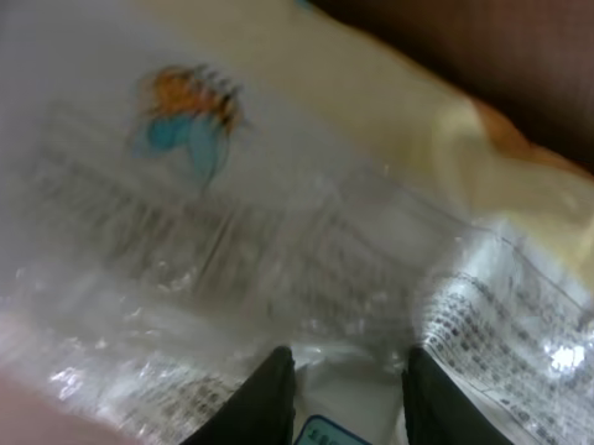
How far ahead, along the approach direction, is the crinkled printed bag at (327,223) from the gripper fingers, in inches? Roughly 1.5in
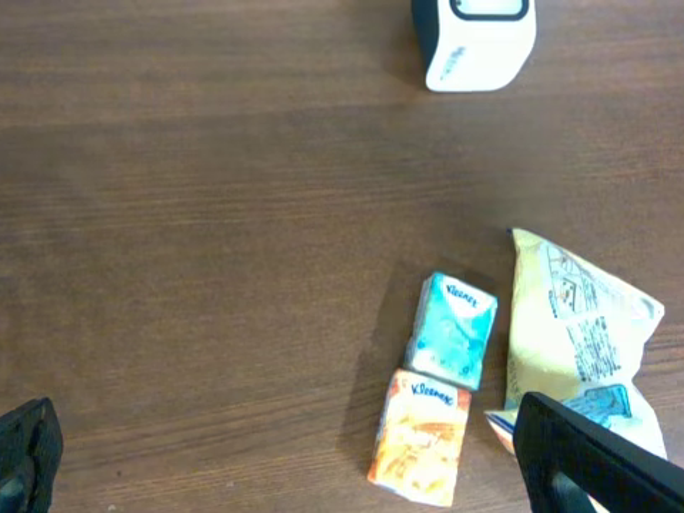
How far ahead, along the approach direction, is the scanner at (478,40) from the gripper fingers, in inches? Roughly 14.4in
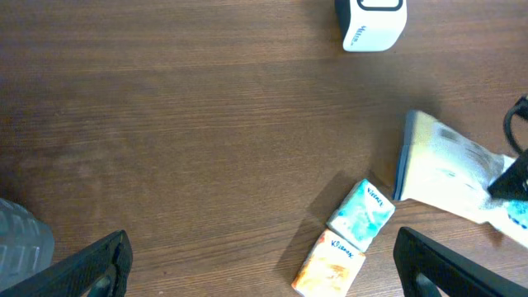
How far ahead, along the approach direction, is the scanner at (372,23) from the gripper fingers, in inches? Roughly 14.5in
